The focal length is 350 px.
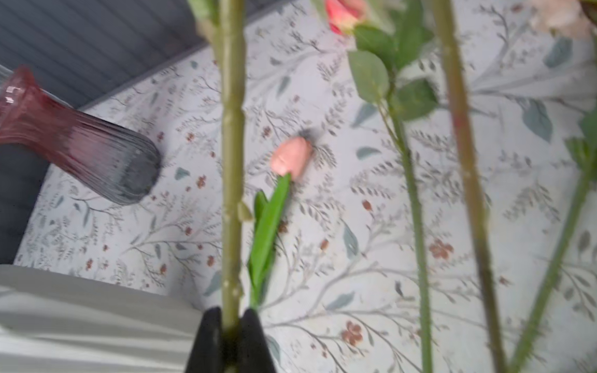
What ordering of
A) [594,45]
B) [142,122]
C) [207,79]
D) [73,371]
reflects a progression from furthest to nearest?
[142,122] → [207,79] → [594,45] → [73,371]

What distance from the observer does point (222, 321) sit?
0.279 feet

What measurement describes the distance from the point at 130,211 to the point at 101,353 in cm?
27.9

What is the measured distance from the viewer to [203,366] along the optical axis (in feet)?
0.241

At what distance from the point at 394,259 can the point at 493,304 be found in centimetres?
6.7

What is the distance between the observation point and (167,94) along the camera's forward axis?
0.562 m

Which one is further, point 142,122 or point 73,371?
point 142,122

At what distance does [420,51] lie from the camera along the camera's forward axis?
33.9cm

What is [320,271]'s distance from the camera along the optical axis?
0.331 metres

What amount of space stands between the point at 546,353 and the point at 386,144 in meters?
0.166

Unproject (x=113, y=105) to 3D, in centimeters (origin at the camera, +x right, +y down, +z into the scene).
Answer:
(-38.5, -15.6, 65.4)

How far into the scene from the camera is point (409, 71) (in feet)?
1.154

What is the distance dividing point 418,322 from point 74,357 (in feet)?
0.808

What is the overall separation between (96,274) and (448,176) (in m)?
0.473

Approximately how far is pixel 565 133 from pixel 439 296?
0.137 metres

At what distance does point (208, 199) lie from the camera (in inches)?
16.88

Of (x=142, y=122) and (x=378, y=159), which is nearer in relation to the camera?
(x=378, y=159)

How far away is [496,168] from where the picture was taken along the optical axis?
292 millimetres

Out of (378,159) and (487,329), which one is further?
(378,159)

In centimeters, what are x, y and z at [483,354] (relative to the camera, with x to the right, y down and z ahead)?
(11.1, 9.5, 26.3)

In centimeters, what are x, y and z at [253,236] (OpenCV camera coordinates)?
(-4.9, 4.5, 35.7)

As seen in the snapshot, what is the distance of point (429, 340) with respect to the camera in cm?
27.8

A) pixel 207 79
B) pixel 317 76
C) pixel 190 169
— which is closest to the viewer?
pixel 317 76
